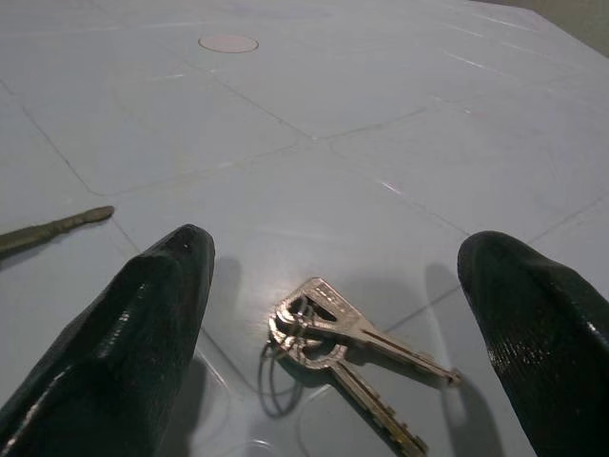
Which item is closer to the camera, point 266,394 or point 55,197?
point 266,394

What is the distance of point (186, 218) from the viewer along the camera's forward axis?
150 mm

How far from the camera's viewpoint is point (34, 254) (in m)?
0.13

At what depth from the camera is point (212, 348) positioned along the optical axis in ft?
0.36

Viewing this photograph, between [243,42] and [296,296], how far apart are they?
0.864 ft

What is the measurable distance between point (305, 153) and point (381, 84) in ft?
0.39

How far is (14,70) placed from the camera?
0.763 ft

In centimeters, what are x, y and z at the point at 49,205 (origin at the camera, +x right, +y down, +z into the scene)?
(-9.7, -0.6, 14.8)

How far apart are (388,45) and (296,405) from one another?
1.119 feet

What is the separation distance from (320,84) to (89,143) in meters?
0.15

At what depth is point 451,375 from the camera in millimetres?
110

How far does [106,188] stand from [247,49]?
198 millimetres

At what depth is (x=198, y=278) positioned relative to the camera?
3.41 inches

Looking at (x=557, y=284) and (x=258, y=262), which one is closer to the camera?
(x=557, y=284)

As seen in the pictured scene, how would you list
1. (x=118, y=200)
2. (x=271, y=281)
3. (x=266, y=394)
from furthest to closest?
(x=118, y=200)
(x=271, y=281)
(x=266, y=394)

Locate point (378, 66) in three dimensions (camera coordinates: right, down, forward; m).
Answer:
(0.059, -0.124, 0.308)

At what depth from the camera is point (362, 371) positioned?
11.1 centimetres

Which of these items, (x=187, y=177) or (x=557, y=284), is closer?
(x=557, y=284)

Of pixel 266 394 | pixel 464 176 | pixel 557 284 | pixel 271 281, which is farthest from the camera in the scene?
pixel 464 176

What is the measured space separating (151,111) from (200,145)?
0.147ft

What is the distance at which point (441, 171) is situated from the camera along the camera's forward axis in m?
0.20

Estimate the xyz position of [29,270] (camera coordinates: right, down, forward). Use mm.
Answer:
(-88, 16, 124)

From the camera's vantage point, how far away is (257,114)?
0.22 m
